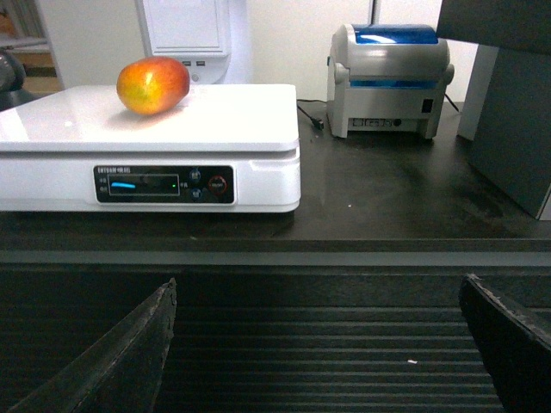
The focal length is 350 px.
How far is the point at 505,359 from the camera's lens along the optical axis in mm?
80

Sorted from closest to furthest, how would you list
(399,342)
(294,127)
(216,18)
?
(294,127) → (399,342) → (216,18)

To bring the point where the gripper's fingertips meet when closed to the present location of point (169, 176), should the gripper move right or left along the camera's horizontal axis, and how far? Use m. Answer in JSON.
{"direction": "left", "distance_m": 0.113}

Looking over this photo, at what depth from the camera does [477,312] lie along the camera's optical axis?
91 millimetres

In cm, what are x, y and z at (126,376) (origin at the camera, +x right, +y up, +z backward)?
(-3.3, -3.5, -7.5)

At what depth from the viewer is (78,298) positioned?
36.9 centimetres

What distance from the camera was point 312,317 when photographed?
0.382 metres

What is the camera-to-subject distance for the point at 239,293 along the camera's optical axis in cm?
36.6

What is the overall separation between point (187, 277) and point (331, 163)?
26.8cm

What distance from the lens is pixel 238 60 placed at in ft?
2.011

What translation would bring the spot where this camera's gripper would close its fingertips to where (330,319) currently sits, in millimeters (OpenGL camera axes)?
(46, -94, -282)

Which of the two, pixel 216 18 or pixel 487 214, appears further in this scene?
pixel 216 18

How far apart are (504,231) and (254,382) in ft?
1.088

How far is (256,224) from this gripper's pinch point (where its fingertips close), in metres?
0.257

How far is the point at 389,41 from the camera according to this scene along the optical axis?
52.6 centimetres

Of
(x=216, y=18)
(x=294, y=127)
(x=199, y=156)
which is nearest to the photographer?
(x=199, y=156)

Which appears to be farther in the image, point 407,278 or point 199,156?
point 407,278

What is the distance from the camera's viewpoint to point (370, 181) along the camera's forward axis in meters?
0.450

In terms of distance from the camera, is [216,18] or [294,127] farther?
[216,18]

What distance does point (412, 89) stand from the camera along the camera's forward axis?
1.794 feet

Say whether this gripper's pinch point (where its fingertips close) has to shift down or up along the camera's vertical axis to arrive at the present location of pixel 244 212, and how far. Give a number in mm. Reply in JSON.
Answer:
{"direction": "up", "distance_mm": 25}

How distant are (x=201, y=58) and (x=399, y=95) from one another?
33.6 cm

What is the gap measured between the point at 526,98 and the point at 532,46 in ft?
0.368

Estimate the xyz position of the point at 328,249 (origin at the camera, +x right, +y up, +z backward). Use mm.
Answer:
(47, -35, -338)

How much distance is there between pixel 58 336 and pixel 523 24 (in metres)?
0.558

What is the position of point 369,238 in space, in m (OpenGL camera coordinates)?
(0.086, -0.024, -0.335)

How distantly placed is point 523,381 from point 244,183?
0.275 meters
